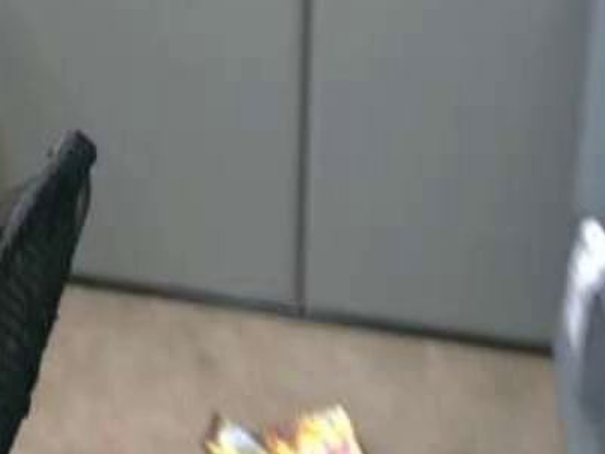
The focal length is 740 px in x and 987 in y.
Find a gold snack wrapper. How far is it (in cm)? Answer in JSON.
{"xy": [317, 444], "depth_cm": 91.3}
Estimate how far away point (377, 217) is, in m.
1.13
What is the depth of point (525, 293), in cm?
112.3
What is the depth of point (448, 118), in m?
1.07
